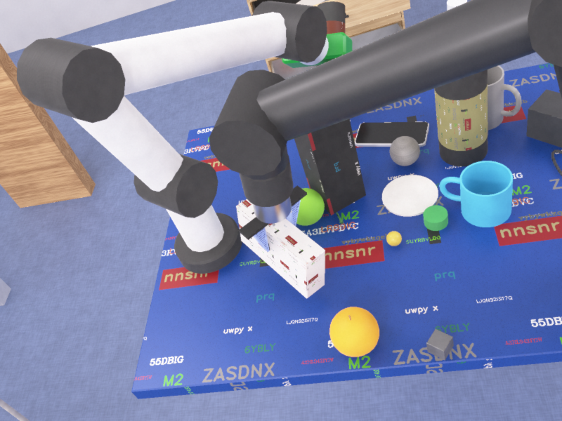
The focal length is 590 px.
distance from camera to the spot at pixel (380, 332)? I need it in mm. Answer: 900 mm
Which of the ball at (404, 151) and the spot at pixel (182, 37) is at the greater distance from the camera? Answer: The ball at (404, 151)
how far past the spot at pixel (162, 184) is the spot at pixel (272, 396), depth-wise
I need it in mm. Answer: 898 mm
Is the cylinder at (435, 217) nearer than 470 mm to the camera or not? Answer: No
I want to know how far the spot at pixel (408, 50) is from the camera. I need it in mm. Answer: 600 mm
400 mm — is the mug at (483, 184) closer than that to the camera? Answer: No
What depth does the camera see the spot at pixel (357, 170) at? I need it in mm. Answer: 1051 mm
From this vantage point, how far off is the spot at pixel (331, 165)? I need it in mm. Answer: 1016 mm
